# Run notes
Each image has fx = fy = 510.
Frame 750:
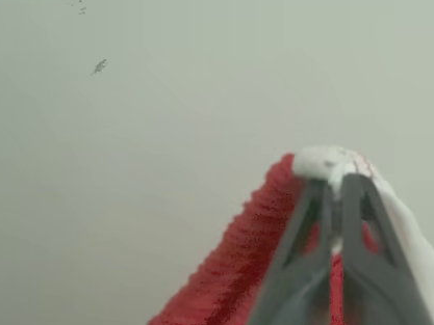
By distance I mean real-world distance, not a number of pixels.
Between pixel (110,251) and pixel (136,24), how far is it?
The distance is about 6.2 in.
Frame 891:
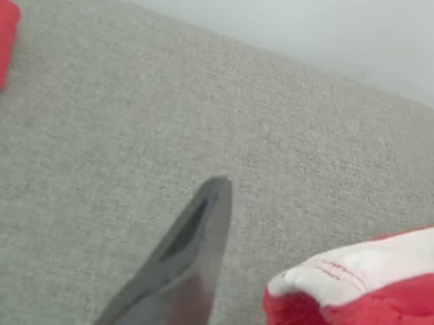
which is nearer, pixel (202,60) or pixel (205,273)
I'd say pixel (205,273).
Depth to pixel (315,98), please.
11.9 in from the camera.
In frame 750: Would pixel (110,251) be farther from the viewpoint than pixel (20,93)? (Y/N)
Y
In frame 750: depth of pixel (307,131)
Approximately 13.8 in.
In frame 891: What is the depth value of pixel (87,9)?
Somewhere near 12.0 in.
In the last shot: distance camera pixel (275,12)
Close to 18.3 in.
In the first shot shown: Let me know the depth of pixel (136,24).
Maybe 12.3 in.
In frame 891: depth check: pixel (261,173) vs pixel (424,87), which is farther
It would be pixel (424,87).
